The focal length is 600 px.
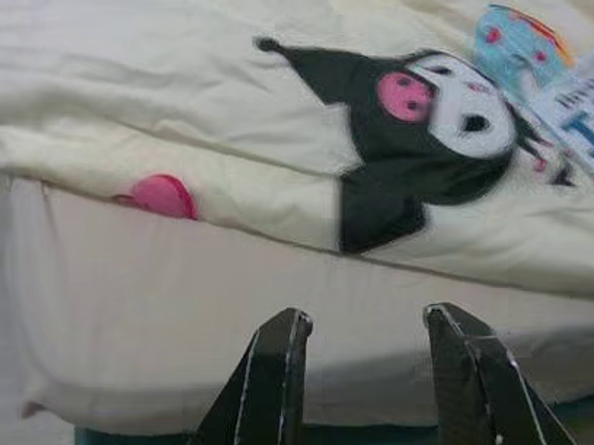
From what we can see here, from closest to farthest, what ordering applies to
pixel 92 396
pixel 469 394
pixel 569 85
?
pixel 469 394 < pixel 92 396 < pixel 569 85

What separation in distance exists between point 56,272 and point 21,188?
0.231 feet

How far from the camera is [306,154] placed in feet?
1.383

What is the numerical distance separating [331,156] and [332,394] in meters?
0.172

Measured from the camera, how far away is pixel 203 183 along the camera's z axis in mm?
427

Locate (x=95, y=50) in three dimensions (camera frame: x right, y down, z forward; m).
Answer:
(-0.142, -0.121, 0.443)

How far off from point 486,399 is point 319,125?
0.361 m

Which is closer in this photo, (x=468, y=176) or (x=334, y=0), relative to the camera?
(x=468, y=176)

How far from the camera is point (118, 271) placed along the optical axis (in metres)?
0.424

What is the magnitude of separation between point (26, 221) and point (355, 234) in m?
0.233

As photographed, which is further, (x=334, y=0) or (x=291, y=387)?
(x=334, y=0)

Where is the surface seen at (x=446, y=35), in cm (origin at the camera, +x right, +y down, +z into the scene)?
(11.9, -14.8, 48.2)

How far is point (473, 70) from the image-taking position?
464 millimetres

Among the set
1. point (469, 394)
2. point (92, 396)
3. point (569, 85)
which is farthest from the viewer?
point (569, 85)

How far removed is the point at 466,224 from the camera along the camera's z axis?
414 mm

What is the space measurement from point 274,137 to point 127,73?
0.114m

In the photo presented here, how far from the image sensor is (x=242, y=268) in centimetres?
42.9

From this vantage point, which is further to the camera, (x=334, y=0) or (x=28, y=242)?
(x=334, y=0)

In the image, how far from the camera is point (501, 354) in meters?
0.087

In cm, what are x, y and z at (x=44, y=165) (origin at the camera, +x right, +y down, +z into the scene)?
(-17.6, -3.9, 43.3)

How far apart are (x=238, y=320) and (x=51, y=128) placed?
188mm

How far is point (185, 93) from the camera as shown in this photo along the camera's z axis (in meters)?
0.432

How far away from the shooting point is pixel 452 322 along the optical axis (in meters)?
0.100
